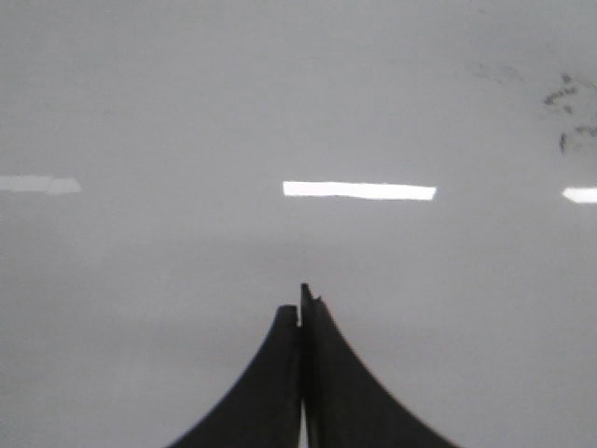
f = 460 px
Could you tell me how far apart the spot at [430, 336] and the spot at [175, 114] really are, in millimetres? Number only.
242
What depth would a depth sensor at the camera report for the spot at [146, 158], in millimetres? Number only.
343
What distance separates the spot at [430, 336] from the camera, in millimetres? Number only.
314
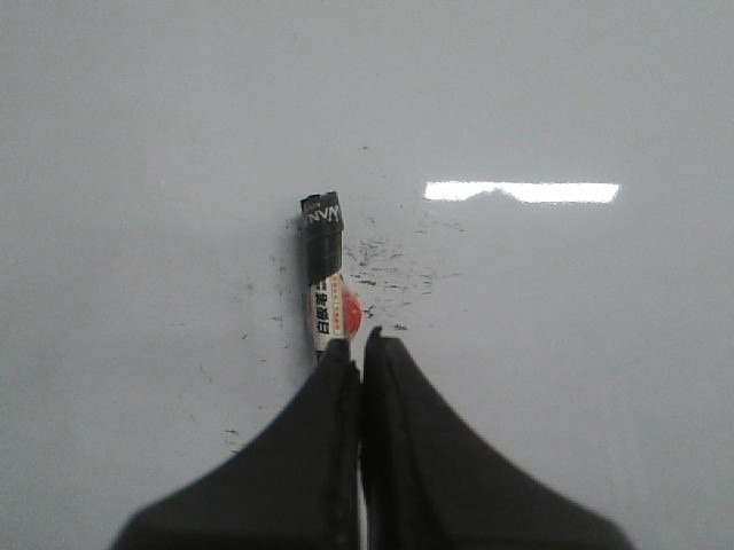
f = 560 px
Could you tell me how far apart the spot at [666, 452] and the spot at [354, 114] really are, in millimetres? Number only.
252
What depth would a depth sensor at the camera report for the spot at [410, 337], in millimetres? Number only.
312
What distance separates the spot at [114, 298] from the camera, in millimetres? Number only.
317
